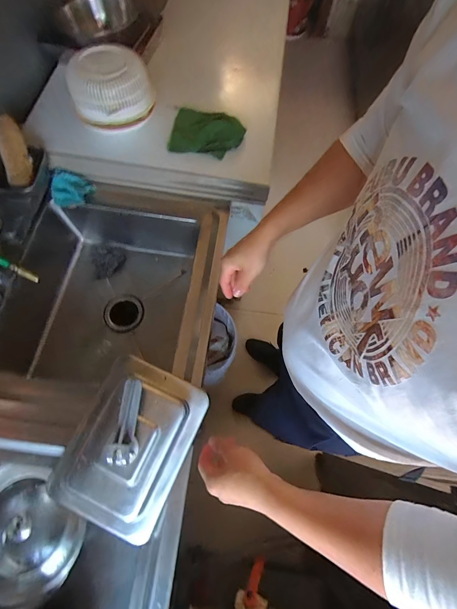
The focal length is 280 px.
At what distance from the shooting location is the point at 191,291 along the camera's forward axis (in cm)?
70.5

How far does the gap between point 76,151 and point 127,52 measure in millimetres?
264

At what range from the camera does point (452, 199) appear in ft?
0.557

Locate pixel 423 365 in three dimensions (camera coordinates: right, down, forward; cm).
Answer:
(12.7, 4.0, 18.4)

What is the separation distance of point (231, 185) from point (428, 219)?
632 millimetres

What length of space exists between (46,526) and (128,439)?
415mm

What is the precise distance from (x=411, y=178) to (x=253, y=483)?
1.181ft

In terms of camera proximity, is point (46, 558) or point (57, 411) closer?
point (57, 411)

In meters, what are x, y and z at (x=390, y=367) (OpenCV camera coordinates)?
(0.125, 0.048, 0.217)

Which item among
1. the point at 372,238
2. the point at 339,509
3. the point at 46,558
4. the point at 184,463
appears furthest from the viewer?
the point at 46,558

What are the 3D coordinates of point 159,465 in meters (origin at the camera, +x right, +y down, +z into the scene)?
(-0.125, 0.291, 0.510)

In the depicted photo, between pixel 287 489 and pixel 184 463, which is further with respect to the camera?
pixel 184 463

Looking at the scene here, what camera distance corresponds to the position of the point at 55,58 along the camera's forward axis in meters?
0.793

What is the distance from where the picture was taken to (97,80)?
63.7 cm

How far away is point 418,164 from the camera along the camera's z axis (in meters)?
0.201

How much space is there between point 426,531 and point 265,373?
1.176 meters

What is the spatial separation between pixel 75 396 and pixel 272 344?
1096 millimetres

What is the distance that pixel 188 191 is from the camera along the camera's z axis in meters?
0.763

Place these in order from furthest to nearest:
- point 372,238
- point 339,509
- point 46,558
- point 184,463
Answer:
point 46,558 → point 184,463 → point 339,509 → point 372,238

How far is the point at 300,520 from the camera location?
12.42 inches

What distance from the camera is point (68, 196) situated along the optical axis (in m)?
0.738

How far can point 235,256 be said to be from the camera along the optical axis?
19.09 inches

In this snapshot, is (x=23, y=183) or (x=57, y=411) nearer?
(x=57, y=411)
